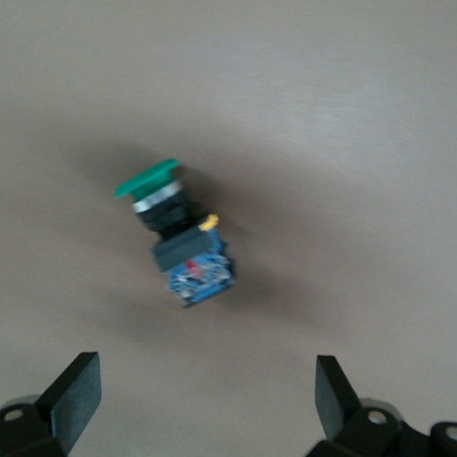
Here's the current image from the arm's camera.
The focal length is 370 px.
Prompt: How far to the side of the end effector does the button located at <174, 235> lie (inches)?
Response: Roughly 0.9 in to the left.

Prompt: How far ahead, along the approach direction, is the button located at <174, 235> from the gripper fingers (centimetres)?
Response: Around 4.3 cm to go.

